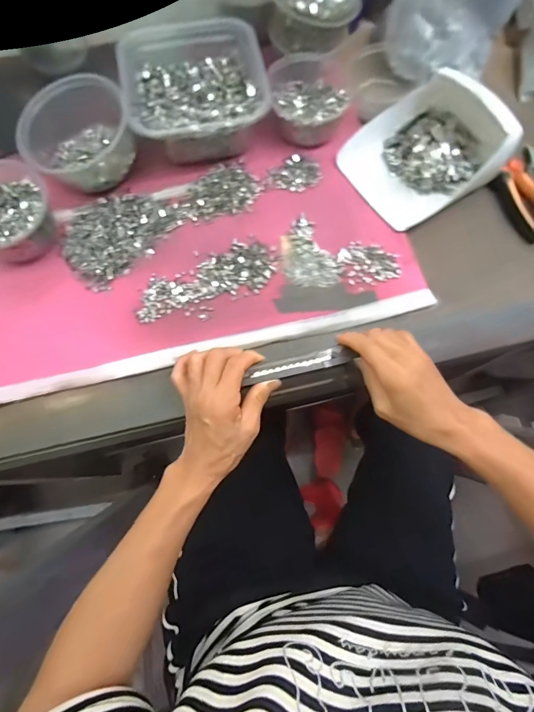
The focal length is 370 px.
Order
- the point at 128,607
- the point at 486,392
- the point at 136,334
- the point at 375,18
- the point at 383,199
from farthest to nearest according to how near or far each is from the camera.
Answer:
1. the point at 486,392
2. the point at 375,18
3. the point at 383,199
4. the point at 136,334
5. the point at 128,607

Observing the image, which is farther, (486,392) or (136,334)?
(486,392)

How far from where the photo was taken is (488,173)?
46.0 cm

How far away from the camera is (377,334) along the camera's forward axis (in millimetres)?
363

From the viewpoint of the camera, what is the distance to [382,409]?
0.35m

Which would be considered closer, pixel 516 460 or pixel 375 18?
pixel 516 460

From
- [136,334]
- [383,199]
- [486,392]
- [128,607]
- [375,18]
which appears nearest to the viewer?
[128,607]

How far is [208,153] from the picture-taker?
482 mm

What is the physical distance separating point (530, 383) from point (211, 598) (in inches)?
33.84

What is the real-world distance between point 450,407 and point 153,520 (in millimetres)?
290

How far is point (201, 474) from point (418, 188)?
448 mm

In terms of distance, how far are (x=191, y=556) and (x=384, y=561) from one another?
278 millimetres

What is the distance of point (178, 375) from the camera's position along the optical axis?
0.37 m

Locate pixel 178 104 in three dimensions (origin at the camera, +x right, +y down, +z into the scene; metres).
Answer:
(-0.115, -0.326, 0.477)

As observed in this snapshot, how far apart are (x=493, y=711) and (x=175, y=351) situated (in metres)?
0.38

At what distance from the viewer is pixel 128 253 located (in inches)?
17.69

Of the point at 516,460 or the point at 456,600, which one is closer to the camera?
the point at 516,460

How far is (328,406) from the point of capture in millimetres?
1039

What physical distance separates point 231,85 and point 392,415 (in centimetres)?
47.7

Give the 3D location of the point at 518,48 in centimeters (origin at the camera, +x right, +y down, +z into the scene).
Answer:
(39.2, -47.9, 57.4)

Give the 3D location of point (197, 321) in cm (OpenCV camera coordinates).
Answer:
(-8.1, -4.0, 43.0)

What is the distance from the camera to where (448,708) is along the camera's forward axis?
0.21 m

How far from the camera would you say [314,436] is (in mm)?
1061
